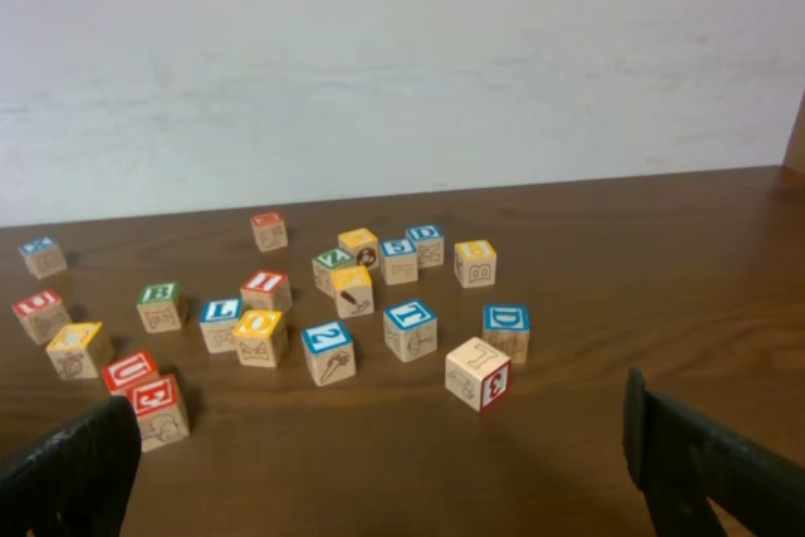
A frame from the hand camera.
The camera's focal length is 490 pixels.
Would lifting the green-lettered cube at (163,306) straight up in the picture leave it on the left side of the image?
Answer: yes
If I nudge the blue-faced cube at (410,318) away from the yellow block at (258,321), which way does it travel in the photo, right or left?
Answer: right
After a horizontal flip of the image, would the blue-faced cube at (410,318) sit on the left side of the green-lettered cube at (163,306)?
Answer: yes
